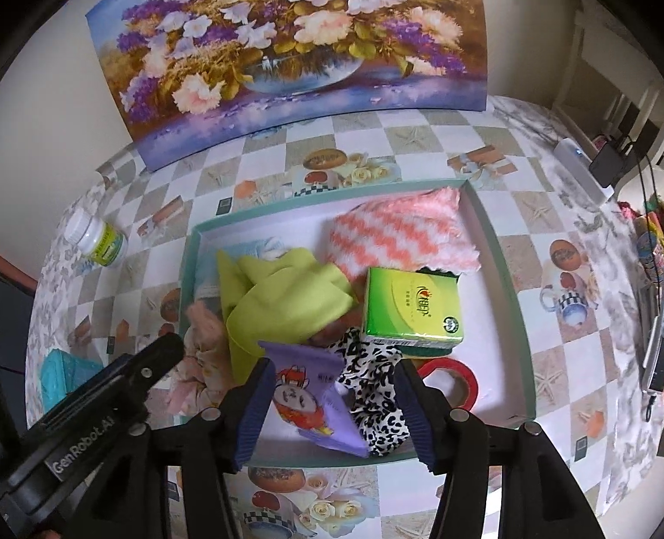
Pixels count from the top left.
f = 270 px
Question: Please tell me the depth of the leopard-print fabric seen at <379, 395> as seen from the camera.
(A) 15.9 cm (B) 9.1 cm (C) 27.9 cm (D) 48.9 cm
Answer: (A)

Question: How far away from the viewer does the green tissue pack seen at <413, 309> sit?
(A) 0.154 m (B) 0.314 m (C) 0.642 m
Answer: (A)

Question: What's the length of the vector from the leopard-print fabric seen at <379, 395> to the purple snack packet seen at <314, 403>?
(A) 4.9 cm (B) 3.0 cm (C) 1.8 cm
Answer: (A)

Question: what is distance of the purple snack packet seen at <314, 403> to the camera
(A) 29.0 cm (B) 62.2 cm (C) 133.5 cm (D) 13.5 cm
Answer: (D)

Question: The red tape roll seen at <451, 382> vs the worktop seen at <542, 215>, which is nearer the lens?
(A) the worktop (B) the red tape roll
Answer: (B)

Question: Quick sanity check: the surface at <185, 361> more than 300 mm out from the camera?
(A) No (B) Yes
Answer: (A)

